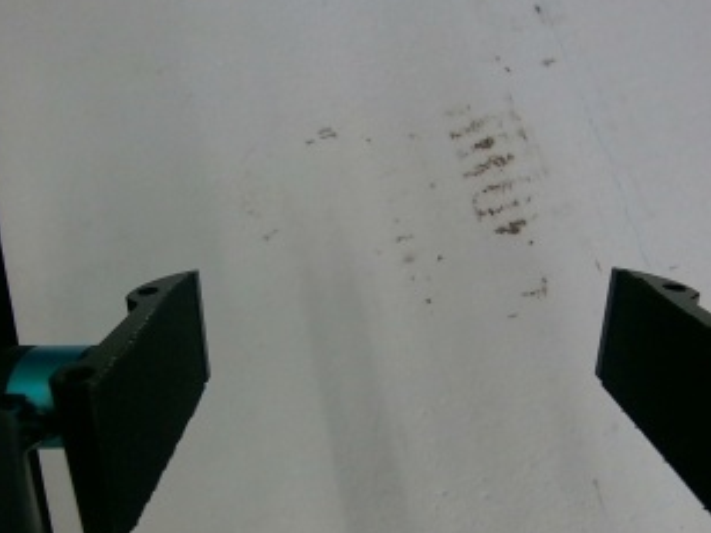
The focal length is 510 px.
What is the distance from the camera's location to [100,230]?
238mm

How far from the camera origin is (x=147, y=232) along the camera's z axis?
0.786 feet

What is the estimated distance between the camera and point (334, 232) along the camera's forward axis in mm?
246

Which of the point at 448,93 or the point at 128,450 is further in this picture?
the point at 448,93

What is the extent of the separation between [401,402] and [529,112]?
162 mm

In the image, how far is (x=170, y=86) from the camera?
25.3cm

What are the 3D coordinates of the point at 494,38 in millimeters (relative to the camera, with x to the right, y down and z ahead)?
(75, -123, 270)

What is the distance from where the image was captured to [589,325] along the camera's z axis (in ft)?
0.810

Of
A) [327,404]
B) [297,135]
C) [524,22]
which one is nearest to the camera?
[327,404]

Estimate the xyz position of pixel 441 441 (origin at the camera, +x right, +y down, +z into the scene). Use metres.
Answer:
(0.039, 0.081, 0.232)

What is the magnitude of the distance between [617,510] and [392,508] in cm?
10.5

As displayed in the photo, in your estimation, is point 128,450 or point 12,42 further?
point 12,42

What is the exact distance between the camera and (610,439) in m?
0.238

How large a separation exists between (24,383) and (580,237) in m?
0.245

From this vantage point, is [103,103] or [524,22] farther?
[524,22]

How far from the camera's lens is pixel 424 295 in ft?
0.799

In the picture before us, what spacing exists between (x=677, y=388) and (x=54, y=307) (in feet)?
0.796

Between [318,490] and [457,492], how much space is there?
0.063m

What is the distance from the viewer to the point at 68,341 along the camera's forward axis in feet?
0.751

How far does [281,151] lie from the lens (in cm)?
25.1

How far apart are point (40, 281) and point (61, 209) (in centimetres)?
3.5

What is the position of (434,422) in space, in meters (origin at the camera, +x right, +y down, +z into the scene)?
(0.036, 0.072, 0.234)

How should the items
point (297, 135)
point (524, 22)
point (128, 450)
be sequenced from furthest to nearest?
point (524, 22) → point (297, 135) → point (128, 450)
